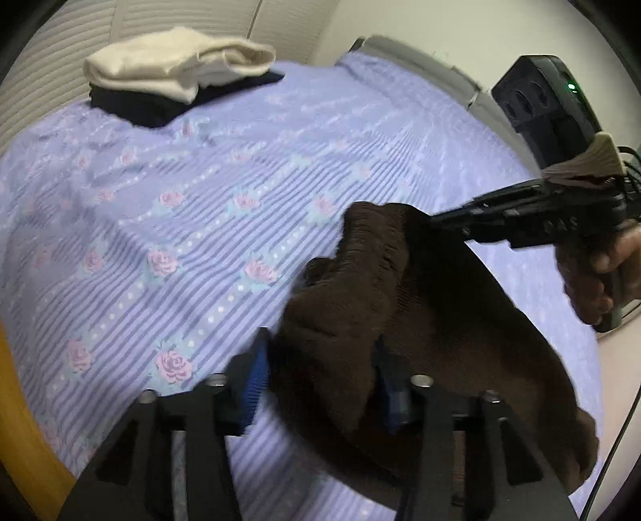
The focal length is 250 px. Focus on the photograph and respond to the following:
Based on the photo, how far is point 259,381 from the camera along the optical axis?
0.284 feet

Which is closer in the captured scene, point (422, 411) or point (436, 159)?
point (422, 411)

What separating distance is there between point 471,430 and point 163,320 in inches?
6.10

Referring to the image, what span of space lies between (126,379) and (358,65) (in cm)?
155.1

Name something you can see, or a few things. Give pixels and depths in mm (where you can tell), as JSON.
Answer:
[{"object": "folded cream garment", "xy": [176, 66]}, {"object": "lilac rose-print sheet", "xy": [160, 209], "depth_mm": 156}]

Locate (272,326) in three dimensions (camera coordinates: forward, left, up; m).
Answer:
(0.140, 0.027, -0.033)

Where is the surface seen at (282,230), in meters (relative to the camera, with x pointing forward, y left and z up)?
(0.182, 0.027, 0.030)

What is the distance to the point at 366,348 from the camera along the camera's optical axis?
0.10 metres

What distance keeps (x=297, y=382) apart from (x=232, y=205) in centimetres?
13.8

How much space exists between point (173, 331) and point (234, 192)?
12.2 centimetres

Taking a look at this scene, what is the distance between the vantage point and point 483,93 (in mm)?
1134

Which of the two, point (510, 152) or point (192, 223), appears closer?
point (192, 223)

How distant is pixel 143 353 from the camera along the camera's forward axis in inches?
4.12

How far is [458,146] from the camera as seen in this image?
2.032 ft

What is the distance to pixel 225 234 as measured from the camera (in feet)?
0.54

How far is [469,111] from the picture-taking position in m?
1.18

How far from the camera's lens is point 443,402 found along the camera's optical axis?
62 mm
